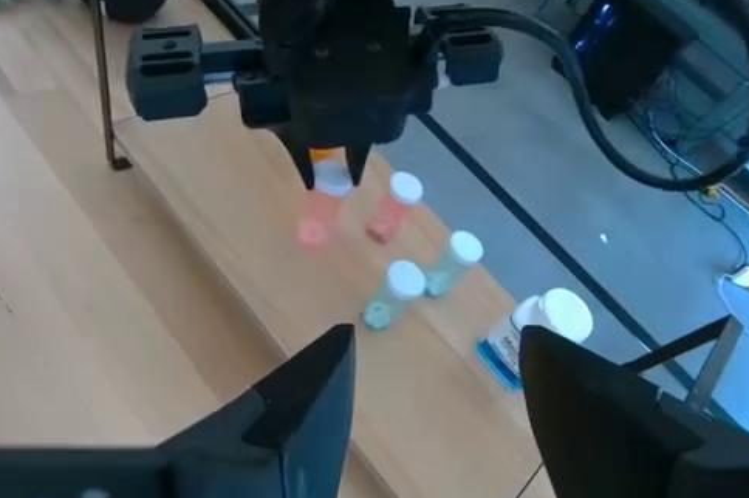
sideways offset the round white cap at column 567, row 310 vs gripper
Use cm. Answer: 11.0 cm right, approximately.
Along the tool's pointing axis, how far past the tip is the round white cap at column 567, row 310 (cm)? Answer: Close to 21.4 cm.
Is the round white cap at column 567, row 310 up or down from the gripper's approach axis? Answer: It's down.
